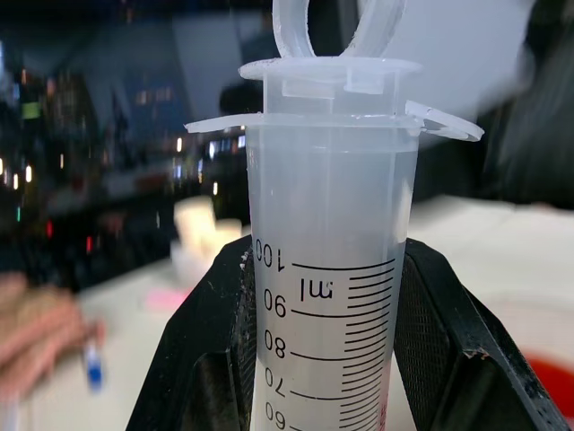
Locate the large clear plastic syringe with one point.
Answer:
[326, 296]

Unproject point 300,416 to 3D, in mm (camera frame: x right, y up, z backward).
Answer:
(3, -46, -81)

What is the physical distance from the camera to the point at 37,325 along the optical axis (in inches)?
15.37

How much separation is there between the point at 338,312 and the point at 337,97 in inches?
1.68

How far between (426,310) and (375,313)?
1.2 cm

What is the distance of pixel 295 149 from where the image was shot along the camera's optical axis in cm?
6.7

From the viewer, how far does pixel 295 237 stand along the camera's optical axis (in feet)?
0.232

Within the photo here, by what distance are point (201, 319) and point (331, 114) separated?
0.045m

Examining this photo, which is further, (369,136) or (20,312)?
(20,312)

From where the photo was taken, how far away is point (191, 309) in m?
0.066

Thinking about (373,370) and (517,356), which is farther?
(373,370)

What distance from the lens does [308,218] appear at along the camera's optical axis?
0.068 metres

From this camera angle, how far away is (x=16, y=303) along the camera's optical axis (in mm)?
434

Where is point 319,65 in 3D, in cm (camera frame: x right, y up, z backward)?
(0.6, 2.9, -6.7)

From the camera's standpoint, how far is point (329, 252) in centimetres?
6.9

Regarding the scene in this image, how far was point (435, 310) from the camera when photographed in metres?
0.064

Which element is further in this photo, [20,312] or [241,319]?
[20,312]
